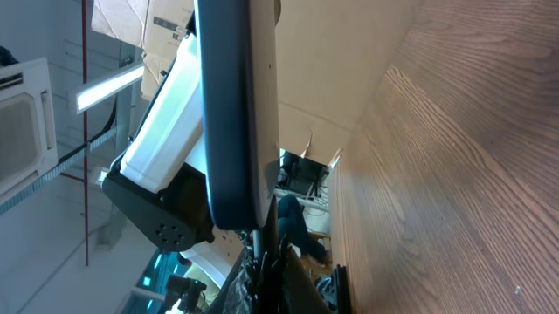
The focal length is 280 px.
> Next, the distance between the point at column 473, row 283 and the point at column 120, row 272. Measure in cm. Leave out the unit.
512.3
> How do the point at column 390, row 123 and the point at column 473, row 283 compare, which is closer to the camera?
point at column 473, row 283
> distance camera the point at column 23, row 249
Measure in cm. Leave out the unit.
357.1
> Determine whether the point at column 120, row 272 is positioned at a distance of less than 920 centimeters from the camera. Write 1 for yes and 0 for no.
1
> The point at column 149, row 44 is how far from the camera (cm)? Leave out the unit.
81.0
